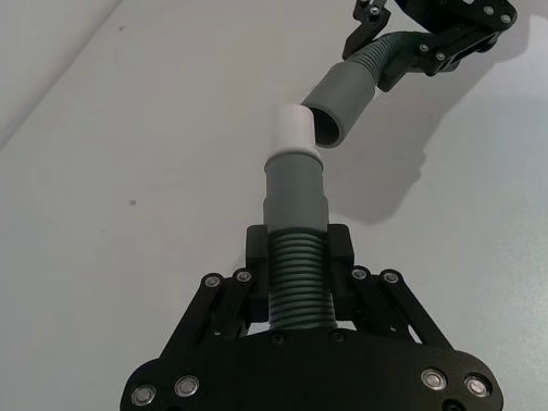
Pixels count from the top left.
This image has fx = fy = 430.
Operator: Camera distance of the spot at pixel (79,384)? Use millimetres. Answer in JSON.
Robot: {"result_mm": 296}
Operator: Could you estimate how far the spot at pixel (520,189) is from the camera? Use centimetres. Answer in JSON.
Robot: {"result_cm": 30.9}
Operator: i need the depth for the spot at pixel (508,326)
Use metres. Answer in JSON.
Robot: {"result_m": 0.266}
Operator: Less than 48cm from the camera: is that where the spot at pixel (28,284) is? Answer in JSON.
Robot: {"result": true}
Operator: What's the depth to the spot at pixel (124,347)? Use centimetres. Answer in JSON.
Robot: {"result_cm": 30.4}
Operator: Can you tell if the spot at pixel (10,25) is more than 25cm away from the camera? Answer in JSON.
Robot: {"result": true}
